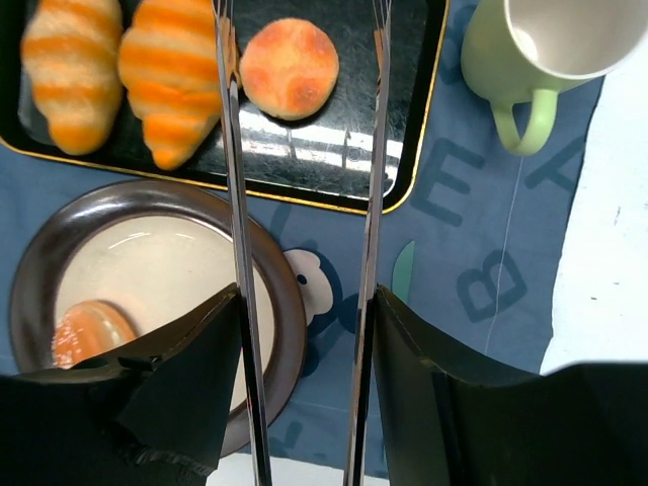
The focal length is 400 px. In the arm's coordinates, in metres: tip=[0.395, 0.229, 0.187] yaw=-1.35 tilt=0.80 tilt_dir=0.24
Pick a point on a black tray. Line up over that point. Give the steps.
Black tray: pixel (311, 162)
Spot straight below the gripper: (320, 253)
Error right in the image ≈ -0.007 m
Error up in the image ≈ 0.069 m
Image right, in the arm's axes = (cos(yaw), sin(yaw)) = (cos(-1.35), sin(-1.35)) = (0.219, -0.976)
Image up, in the arm's axes = (-sin(yaw), cos(yaw)) = (0.976, 0.219)
Move = error right · image right + error up · image up = -0.007 · (0.219, -0.976) + 0.069 · (0.976, 0.219) = (0.066, 0.022) m
New position = tip + move = (0.395, 0.229) + (0.066, 0.022) = (0.461, 0.251) m
Length of the move = √(0.066² + 0.022²) = 0.070 m
Lined up before moving (within 0.02 m)? 0.070 ≥ 0.02, so no
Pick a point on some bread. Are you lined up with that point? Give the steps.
Bread: pixel (73, 35)
Spot straight below the gripper: (320, 253)
Error right in the image ≈ -0.164 m
Error up in the image ≈ 0.146 m
Image right, in the arm's axes = (cos(yaw), sin(yaw)) = (cos(-1.35), sin(-1.35)) = (0.219, -0.976)
Image up, in the arm's axes = (-sin(yaw), cos(yaw)) = (0.976, 0.219)
Move = error right · image right + error up · image up = -0.164 · (0.219, -0.976) + 0.146 · (0.976, 0.219) = (0.107, 0.192) m
New position = tip + move = (0.395, 0.229) + (0.107, 0.192) = (0.502, 0.421) m
Length of the move = √(0.107² + 0.192²) = 0.220 m
Lined up (within 0.02 m)? 0.220 ≥ 0.02, so no
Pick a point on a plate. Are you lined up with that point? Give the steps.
Plate: pixel (145, 247)
Spot straight below the gripper: (320, 253)
Error right in the image ≈ -0.134 m
Error up in the image ≈ 0.004 m
Image right, in the arm's axes = (cos(yaw), sin(yaw)) = (cos(-1.35), sin(-1.35)) = (0.219, -0.976)
Image up, in the arm's axes = (-sin(yaw), cos(yaw)) = (0.976, 0.219)
Move = error right · image right + error up · image up = -0.134 · (0.219, -0.976) + 0.004 · (0.976, 0.219) = (-0.025, 0.132) m
New position = tip + move = (0.395, 0.229) + (-0.025, 0.132) = (0.370, 0.361) m
Length of the move = √((-0.025)² + 0.132²) = 0.134 m
Lined up (within 0.02 m)? 0.134 ≥ 0.02, so no
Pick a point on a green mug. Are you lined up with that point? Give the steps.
Green mug: pixel (561, 32)
Spot straight below the gripper: (320, 253)
Error right in the image ≈ 0.152 m
Error up in the image ≈ 0.145 m
Image right, in the arm's axes = (cos(yaw), sin(yaw)) = (cos(-1.35), sin(-1.35)) = (0.219, -0.976)
Image up, in the arm's axes = (-sin(yaw), cos(yaw)) = (0.976, 0.219)
Move = error right · image right + error up · image up = 0.152 · (0.219, -0.976) + 0.145 · (0.976, 0.219) = (0.175, -0.117) m
New position = tip + move = (0.395, 0.229) + (0.175, -0.117) = (0.570, 0.112) m
Length of the move = √(0.175² + (-0.117)²) = 0.211 m
Lined up (within 0.02 m)? 0.211 ≥ 0.02, so no
